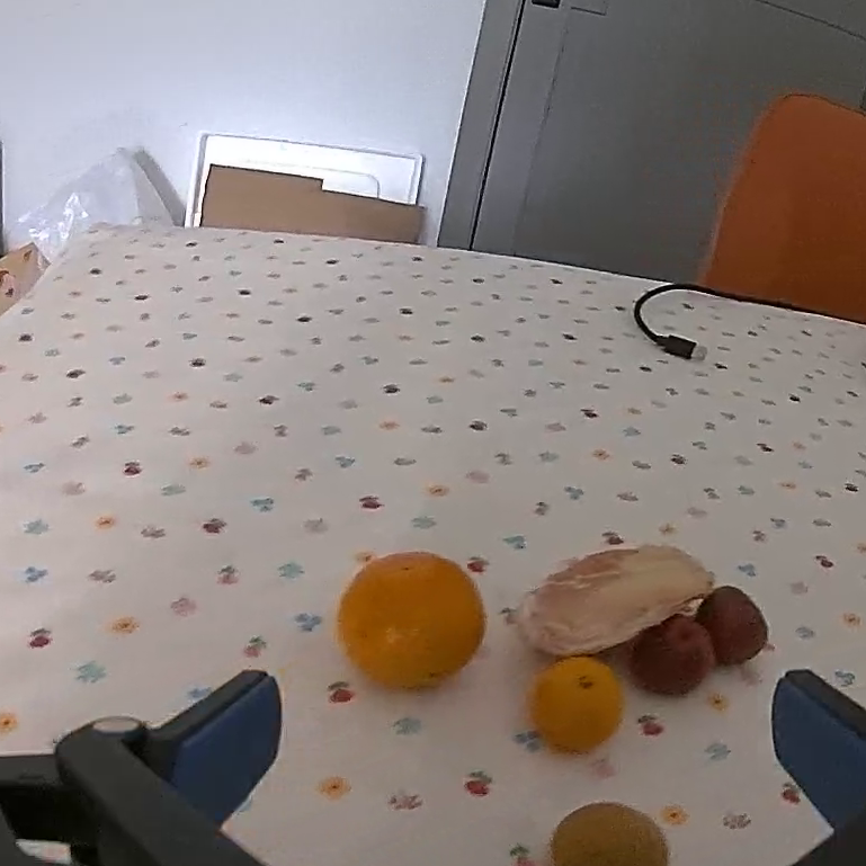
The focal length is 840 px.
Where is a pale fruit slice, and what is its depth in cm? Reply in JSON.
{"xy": [598, 601], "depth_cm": 24.0}
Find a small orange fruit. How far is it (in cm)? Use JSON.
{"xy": [411, 612], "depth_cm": 21.3}
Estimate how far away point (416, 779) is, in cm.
20.1
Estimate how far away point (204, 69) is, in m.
1.43
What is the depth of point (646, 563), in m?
0.26
